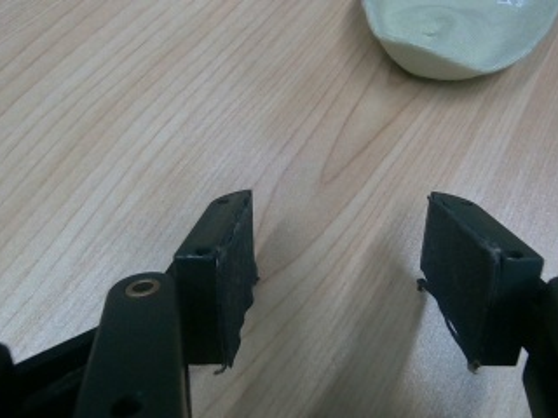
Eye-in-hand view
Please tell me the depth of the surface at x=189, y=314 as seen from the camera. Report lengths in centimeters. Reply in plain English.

Somewhere near 7.2 centimeters.

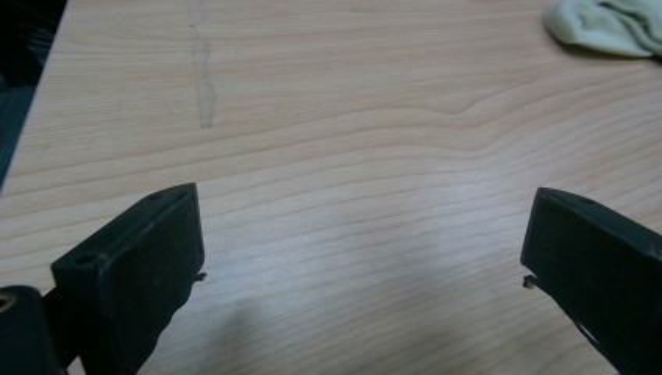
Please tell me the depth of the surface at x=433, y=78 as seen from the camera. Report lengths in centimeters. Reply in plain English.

Somewhere near 18.9 centimeters.

